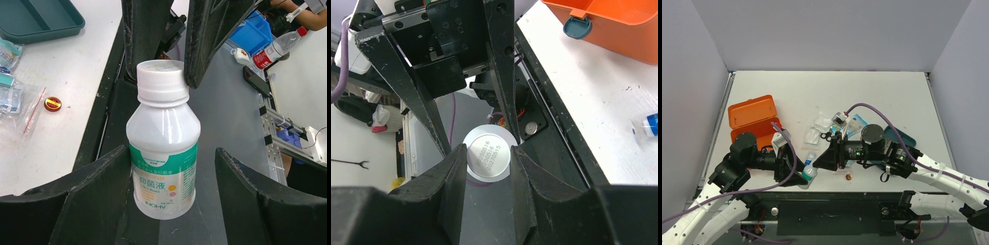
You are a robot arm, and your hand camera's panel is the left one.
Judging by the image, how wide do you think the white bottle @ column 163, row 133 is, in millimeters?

about 38 millimeters

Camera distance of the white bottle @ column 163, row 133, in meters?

about 0.112 meters

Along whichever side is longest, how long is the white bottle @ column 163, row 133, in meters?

about 0.096 meters

